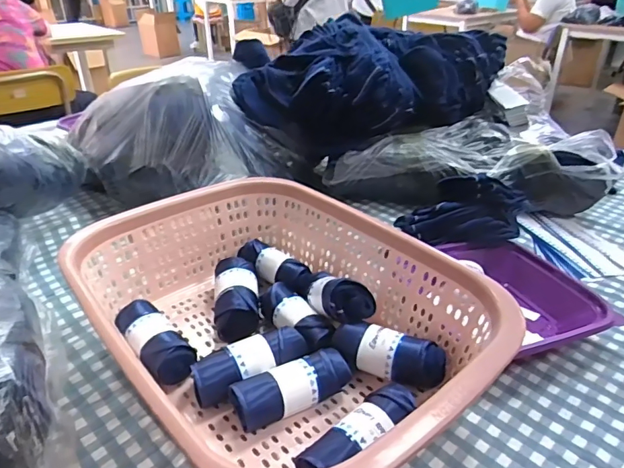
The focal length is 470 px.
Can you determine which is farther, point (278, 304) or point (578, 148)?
point (578, 148)

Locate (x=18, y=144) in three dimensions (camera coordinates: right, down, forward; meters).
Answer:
(-0.366, -0.111, 0.590)

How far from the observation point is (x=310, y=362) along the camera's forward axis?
403mm

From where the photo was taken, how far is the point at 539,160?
2.282ft

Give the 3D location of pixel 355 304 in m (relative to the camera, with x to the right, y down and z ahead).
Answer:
(0.041, 0.067, 0.439)

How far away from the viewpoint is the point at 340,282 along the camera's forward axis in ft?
1.43

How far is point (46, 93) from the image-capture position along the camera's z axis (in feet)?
6.51

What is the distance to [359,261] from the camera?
0.50 meters

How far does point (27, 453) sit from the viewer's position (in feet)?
1.08

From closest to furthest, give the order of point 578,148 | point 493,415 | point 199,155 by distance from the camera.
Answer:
point 493,415, point 199,155, point 578,148

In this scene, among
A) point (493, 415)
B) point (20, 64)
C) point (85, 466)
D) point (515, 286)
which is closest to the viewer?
point (85, 466)

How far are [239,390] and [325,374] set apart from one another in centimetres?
7.4

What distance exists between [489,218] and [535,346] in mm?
164

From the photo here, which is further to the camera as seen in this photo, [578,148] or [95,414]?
[578,148]

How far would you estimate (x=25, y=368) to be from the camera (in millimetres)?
360

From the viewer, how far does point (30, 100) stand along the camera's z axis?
6.396 feet

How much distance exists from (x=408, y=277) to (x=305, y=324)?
0.360ft

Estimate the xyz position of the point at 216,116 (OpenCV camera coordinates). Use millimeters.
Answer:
(-131, -161, 644)

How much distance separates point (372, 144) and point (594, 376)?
42.8 cm

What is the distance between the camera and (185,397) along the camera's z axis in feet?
1.37

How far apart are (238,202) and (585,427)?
0.42m

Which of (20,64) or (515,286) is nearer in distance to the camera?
(515,286)

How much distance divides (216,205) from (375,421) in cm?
31.7
